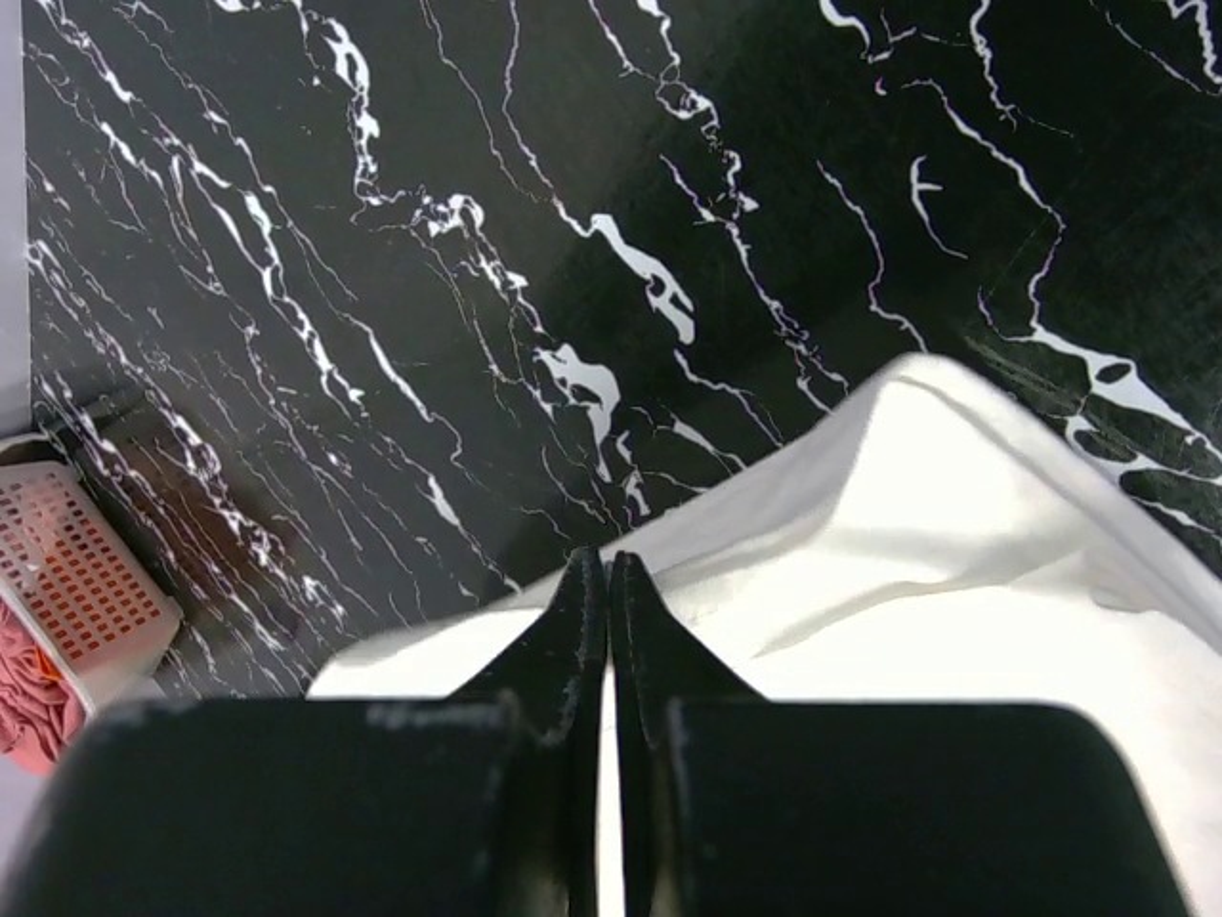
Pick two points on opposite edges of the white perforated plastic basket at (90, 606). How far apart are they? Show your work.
Actual span ≈ 9.9 cm
Opposite edges: (19, 614), (118, 539)
Apparent span = sqrt((118 - 19)^2 + (614 - 539)^2) = 124 px
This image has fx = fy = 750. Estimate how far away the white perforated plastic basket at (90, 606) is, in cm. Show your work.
Distance = focal length * actual span / apparent span = 750 * 9.9 / 124 = 59.9 cm
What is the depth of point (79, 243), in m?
0.472
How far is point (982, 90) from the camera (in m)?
0.170
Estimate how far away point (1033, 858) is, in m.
0.030
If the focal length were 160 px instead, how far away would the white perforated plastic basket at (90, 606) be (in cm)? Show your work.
Distance = focal length * actual span / apparent span = 160 * 9.9 / 124 = 12.8 cm
